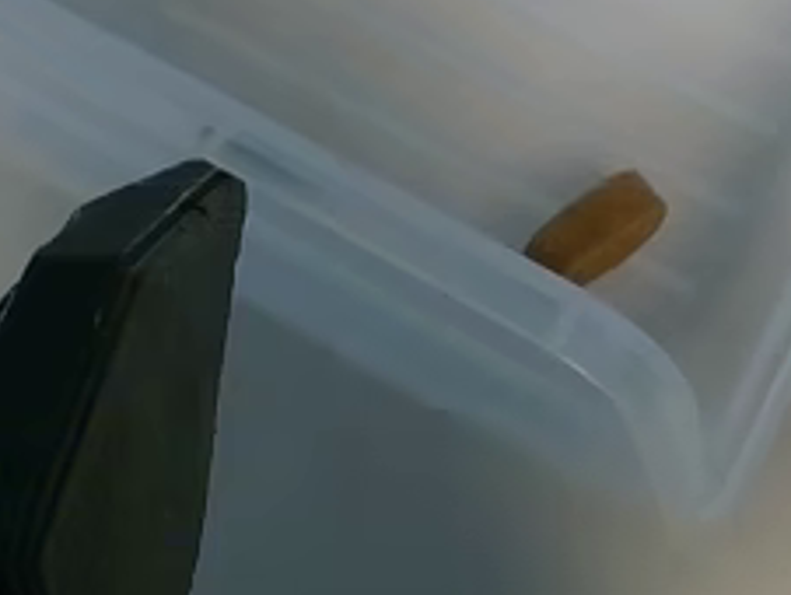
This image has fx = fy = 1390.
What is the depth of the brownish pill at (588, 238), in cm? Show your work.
Actual size ≈ 1.8 cm
Endpoints: (550, 271), (652, 186)
Apparent size = √((652 − 550)² + (271 − 186)²) = 133 px
Depth = focal length × actual size / apparent size = 1390 × 1.8 / 133 = 18.8 cm
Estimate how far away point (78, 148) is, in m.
0.196
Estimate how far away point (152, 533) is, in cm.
9.5
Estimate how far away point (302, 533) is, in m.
0.175
